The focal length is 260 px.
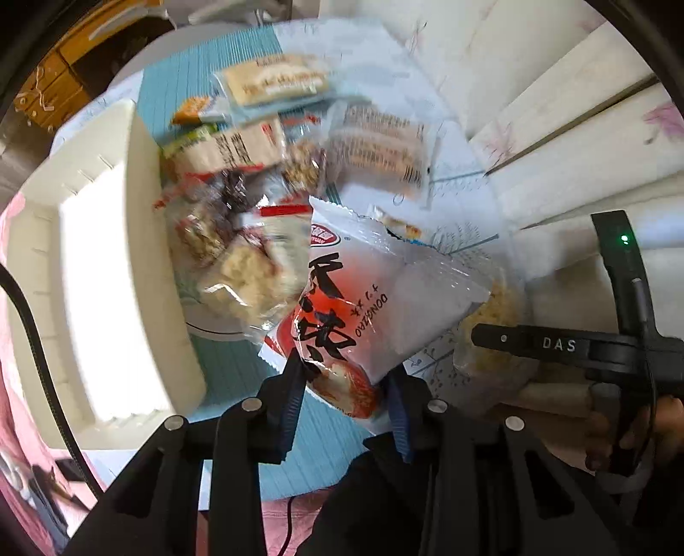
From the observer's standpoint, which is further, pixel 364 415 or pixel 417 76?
pixel 417 76

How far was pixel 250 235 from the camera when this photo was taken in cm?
24.5

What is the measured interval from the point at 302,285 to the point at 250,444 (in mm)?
182

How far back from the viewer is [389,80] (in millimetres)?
311

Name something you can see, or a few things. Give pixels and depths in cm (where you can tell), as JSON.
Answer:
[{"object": "teal runner", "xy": [239, 371], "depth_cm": 25.1}, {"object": "white empty tray", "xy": [98, 274]}, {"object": "wooden desk", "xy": [56, 81]}]

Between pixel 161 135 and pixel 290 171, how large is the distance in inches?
8.23

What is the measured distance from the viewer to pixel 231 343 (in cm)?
25.2

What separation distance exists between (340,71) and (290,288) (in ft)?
1.11

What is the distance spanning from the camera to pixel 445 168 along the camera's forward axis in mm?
311

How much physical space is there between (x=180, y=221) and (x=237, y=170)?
0.259ft

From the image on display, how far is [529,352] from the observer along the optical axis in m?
0.14

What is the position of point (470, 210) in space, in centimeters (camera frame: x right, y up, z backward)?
(17.4, 10.7, -31.2)

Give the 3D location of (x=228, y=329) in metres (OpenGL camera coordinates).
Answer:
(-0.115, -0.039, -0.253)

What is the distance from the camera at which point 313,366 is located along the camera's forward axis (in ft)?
0.33

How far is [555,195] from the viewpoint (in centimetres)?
19.8

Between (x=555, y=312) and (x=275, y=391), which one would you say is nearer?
(x=275, y=391)

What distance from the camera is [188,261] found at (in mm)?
243
